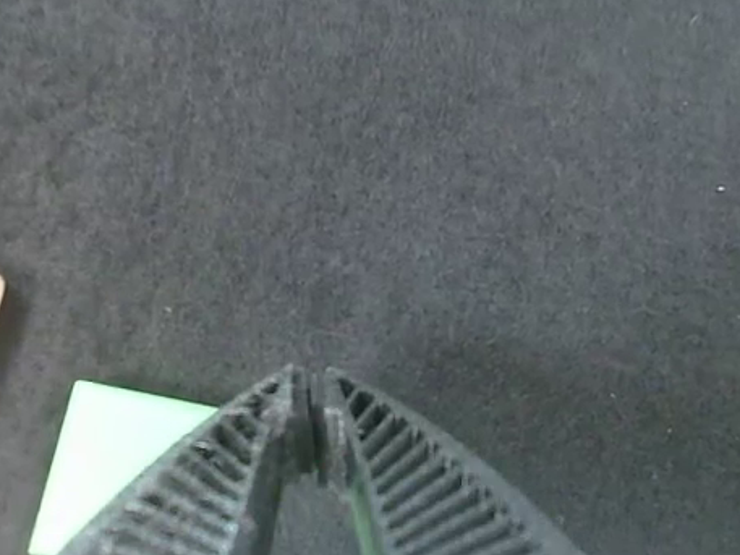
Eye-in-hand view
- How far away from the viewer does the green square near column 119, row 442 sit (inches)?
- 6.0 inches
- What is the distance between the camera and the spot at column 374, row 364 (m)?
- 0.165 meters
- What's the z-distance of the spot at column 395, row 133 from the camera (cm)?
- 17.9 centimeters
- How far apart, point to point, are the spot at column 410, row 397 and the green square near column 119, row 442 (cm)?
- 6.3 centimeters
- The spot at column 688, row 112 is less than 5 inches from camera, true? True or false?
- False
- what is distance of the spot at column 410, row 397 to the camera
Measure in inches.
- 6.5 inches
